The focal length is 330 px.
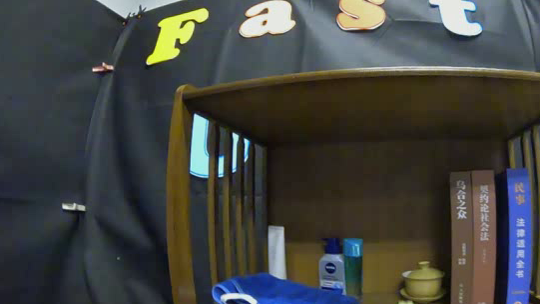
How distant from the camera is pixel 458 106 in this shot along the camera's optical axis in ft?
1.395

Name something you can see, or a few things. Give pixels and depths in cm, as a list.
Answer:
- wooden cabinet (387, 239): 61.9 cm
- white tube (275, 250): 62.1 cm
- lidded cup (423, 281): 48.7 cm

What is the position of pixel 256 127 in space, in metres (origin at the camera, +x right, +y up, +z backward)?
(-0.027, 0.051, -0.593)

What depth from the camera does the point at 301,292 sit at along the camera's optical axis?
0.434 metres

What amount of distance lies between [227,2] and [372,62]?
0.767m

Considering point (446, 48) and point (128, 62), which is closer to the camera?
point (446, 48)

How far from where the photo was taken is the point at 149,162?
1227 mm

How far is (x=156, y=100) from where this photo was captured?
130.1 cm

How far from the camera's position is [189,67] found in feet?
4.265

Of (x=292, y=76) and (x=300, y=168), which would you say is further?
(x=300, y=168)

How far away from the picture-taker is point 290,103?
0.467 meters

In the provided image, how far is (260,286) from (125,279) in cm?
98.4

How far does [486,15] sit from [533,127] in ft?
3.029

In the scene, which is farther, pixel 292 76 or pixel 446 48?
pixel 446 48

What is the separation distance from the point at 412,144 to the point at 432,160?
0.192ft

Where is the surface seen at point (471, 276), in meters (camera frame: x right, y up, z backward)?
(0.307, -0.215, -0.399)

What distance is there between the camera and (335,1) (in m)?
1.201

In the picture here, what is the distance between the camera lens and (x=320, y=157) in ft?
2.351
